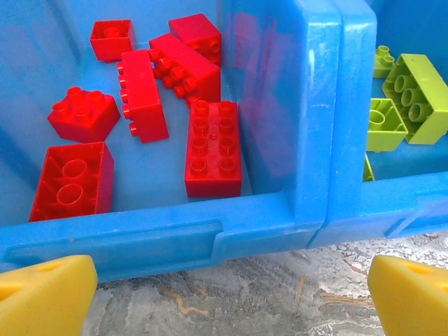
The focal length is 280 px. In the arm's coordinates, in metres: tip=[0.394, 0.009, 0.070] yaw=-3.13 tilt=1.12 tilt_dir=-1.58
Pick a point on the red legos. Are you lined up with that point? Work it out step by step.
Red legos: pixel (213, 147)
Where the gripper would land if lowered straight down: (228, 306)
Offset right in the image ~ -0.009 m
Offset up in the image ~ 0.082 m
Image right, in the arm's axes = (cos(yaw), sin(yaw)) = (cos(-3.13), sin(-3.13)) = (-1.000, -0.012)
Image up, in the arm's axes = (-sin(yaw), cos(yaw)) = (0.012, -1.000)
Move = offset right * image right + offset up * image up = -0.009 * (-1.000, -0.012) + 0.082 * (0.012, -1.000) = (0.010, -0.082) m
Target = tip + move = (0.394, 0.009) + (0.010, -0.082) = (0.404, -0.073) m
Distance to move = sqrt(0.010**2 + (-0.082)**2) = 0.083 m
Lined up (within 0.02 m)? 0.083 >= 0.02, so no
